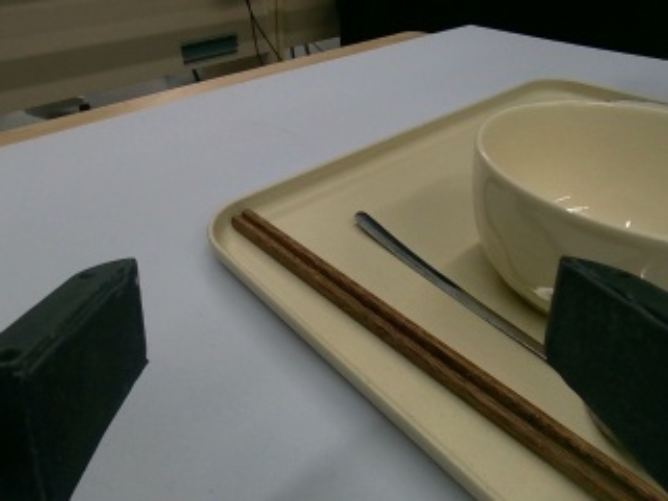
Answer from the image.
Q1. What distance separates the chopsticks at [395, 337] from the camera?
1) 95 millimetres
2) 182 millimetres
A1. 2

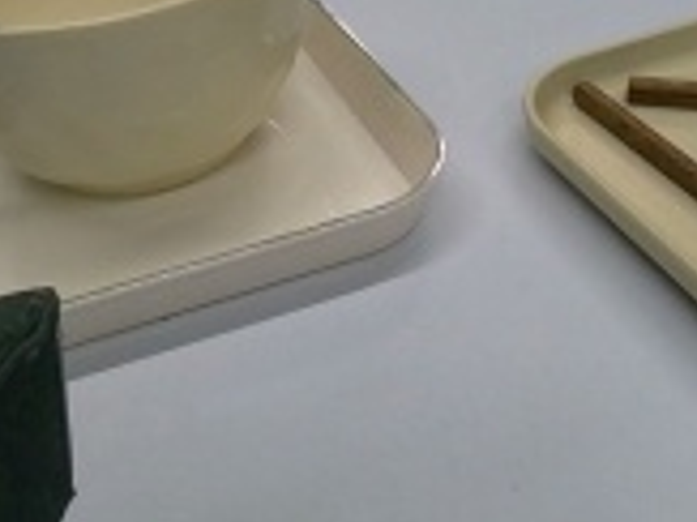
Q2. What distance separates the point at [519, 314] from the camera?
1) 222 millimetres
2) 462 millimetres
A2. 1

